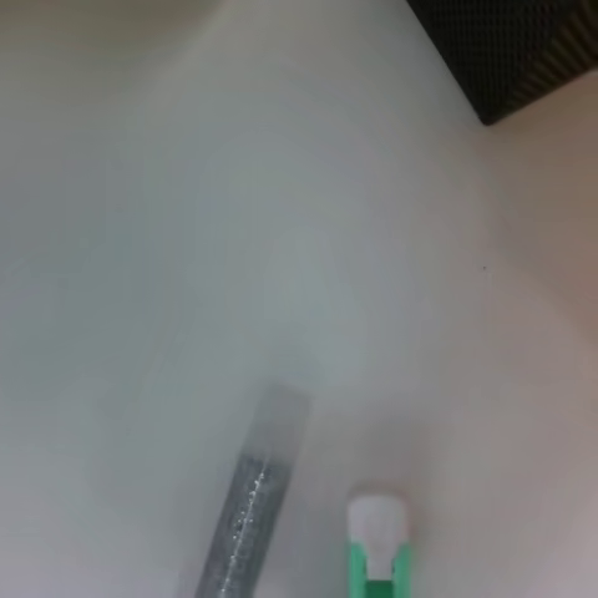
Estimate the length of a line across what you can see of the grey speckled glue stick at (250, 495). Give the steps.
True size ≈ 1.5 cm
Endpoints: (229, 489), (281, 505)
Size in pixels = √((281 − 229)² + (505 − 489)²) = 54 px
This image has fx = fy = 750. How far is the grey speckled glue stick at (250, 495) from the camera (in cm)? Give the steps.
Depth = focal length × true size / size in pixels = 750 × 1.5 / 54 = 20.8 cm
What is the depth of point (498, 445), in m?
0.201
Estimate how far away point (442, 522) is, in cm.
20.0
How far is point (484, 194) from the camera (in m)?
0.211
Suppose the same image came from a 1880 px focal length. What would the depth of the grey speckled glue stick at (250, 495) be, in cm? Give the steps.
Depth = focal length × true size / size in pixels = 1880 × 1.5 / 54 = 52.2 cm
